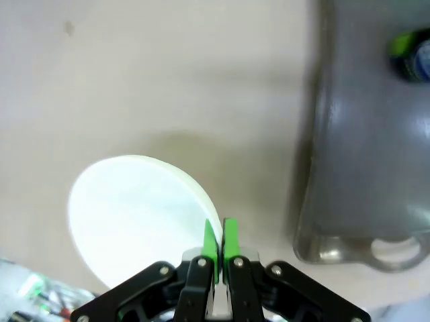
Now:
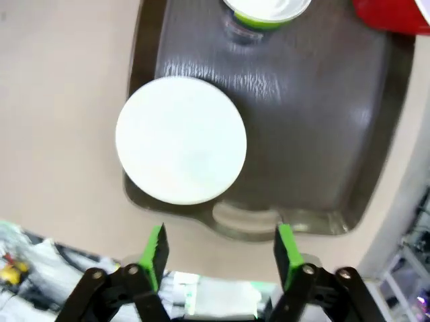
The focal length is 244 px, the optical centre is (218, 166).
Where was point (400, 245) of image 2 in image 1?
out of view
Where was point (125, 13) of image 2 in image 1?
[280, 37]
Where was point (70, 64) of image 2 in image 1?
[204, 98]
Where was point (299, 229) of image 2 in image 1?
out of view
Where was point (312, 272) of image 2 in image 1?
on the gripper
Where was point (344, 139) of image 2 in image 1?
out of view
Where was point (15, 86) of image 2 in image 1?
[105, 129]
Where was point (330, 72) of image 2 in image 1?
out of view
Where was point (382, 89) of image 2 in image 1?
out of view
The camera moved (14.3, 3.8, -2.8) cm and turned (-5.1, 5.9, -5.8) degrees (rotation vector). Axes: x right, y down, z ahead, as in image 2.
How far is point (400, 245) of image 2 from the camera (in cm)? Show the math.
Same point in image 1: out of view, so can't triangulate
Depth ≈ 145.0 cm
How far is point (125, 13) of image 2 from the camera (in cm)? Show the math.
Same point in image 1: (280, 37)
Lens distortion: too large to triangulate
Depth ≈ 20.6 cm
